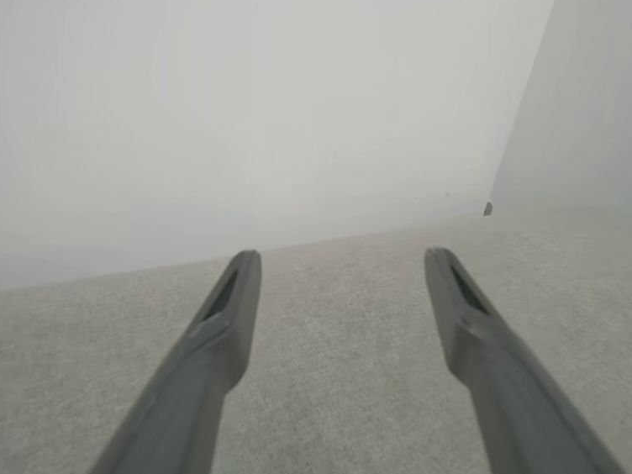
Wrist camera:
So which is further, the point at <117, 130> or the point at <504, 125>? Answer: the point at <504, 125>
So which is further, the point at <605, 301> or the point at <316, 423>? Answer: the point at <605, 301>
So which is further, the point at <517, 6> or the point at <24, 2>? Answer: the point at <517, 6>
